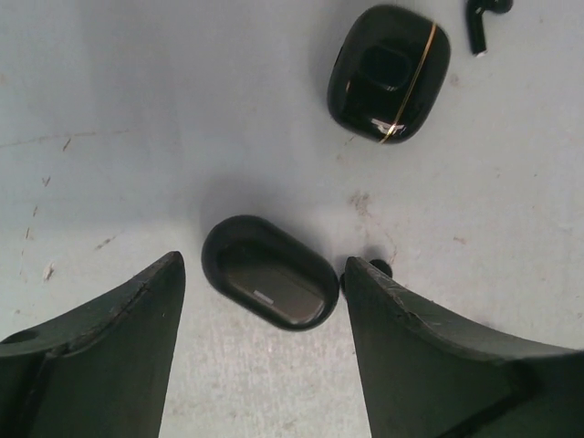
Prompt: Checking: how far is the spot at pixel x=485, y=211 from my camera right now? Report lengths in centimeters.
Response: 20 centimetres

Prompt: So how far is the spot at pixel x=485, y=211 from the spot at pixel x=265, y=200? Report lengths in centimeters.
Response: 11 centimetres

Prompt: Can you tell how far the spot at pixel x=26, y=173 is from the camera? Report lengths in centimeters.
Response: 17 centimetres

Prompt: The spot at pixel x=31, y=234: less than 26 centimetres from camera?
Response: yes

